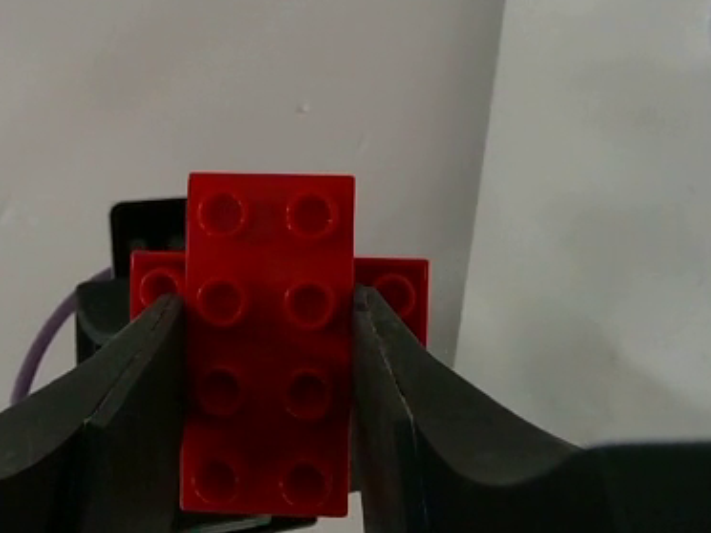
Distance of the spot at pixel [237, 14] from the lens?
=> Its depth is about 27 inches.
Could you tell me how far apart the spot at pixel [237, 14] and the spot at pixel [698, 367] really are?
=> About 20 inches, straight-line.
in the picture how much farther away the spot at pixel [176, 71] is than the spot at pixel [698, 367]
=> By about 14 inches.
How far does the camera sit from the spot at pixel [216, 329]?
=> About 5 inches from the camera.
Depth estimate for the spot at pixel [146, 128], please.
=> Maybe 28 inches.
If you stretched a string from the spot at pixel [343, 165] straight to the spot at pixel [146, 128], how long would it be?
=> Looks like 8 inches.
